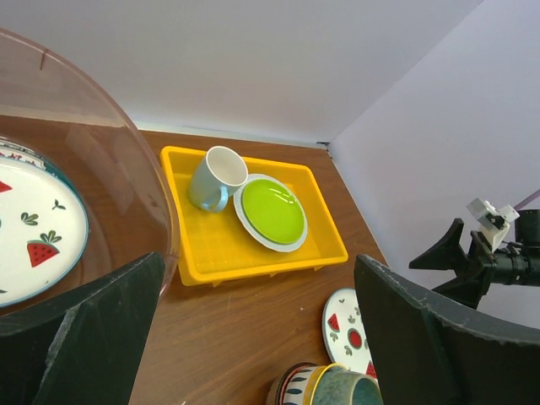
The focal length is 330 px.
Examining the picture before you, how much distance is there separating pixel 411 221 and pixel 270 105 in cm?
49.8

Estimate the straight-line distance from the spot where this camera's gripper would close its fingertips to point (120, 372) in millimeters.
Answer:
67

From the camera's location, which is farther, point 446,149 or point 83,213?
point 446,149

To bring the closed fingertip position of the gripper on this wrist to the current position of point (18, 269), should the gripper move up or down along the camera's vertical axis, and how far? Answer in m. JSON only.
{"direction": "down", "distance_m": 0.048}

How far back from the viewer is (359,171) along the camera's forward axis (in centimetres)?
102.7

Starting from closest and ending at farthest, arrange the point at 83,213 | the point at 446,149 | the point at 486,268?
the point at 83,213 → the point at 486,268 → the point at 446,149

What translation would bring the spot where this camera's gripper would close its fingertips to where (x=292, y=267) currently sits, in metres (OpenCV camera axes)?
(0.038, 0.088, 0.442)

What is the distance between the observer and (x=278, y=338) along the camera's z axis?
572 mm

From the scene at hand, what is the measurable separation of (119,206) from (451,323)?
0.468 meters

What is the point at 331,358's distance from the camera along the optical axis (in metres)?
0.604

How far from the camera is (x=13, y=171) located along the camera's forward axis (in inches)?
16.81

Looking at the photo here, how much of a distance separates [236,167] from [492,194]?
60.8 cm

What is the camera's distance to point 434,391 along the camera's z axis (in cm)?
7.5

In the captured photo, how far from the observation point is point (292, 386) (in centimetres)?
44.3

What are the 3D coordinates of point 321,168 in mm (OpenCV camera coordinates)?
(135, -107, 957)

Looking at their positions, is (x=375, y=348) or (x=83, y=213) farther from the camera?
(x=83, y=213)

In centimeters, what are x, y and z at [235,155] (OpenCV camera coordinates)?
(-7.1, -8.9, 59.2)

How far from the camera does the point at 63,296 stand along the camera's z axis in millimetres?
94

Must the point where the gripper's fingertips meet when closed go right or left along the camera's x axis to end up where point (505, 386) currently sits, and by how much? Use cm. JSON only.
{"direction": "right", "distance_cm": 4.7}

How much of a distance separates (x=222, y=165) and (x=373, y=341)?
49.8 cm

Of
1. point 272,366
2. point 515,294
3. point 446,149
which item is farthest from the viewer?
point 446,149

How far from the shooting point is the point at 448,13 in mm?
753

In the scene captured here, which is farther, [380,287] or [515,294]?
[515,294]

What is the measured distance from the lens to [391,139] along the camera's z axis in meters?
0.942

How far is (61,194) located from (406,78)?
865mm

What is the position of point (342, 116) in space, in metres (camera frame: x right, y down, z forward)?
(0.200, -0.261, 0.973)

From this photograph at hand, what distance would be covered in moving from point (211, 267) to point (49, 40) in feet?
1.345
